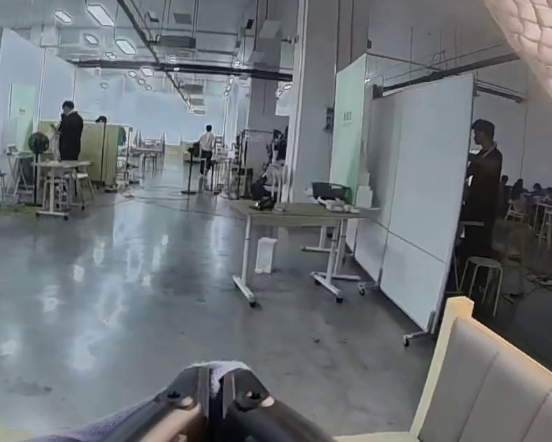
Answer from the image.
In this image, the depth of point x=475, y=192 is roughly 362.6cm.
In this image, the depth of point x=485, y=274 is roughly 344.9cm.
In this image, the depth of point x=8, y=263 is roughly 297.7cm.
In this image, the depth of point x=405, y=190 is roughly 317.4cm.
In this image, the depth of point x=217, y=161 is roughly 660.4cm.
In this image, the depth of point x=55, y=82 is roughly 608.5cm.
